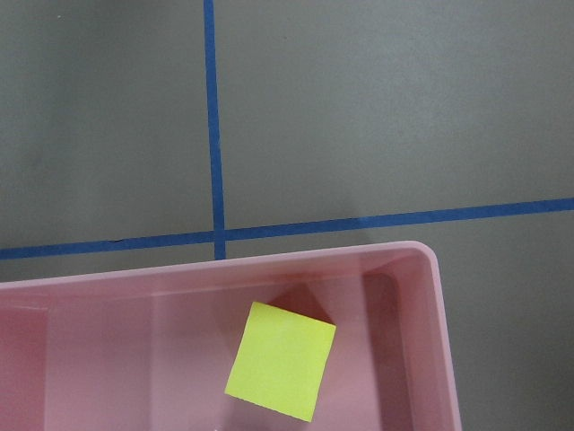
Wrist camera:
farther from camera: point (440, 378) than point (512, 101)? Yes or no?
no
Let me know whether point (520, 418) is farther from the camera than 20 cm. Yes or no?
yes
If you measured straight from point (331, 74) to point (520, 418) with a ruler, what would you get?
around 32.6 cm
Find the distance between point (113, 185) and the camera.
around 38.6 cm
How far away does point (523, 129) sit from the point where this was shot?
around 35.7 cm
Estimate the distance between the camera and point (228, 285).
around 34.7 cm
Give the 3D distance separating point (523, 129) and point (113, 185).
around 37.1 cm
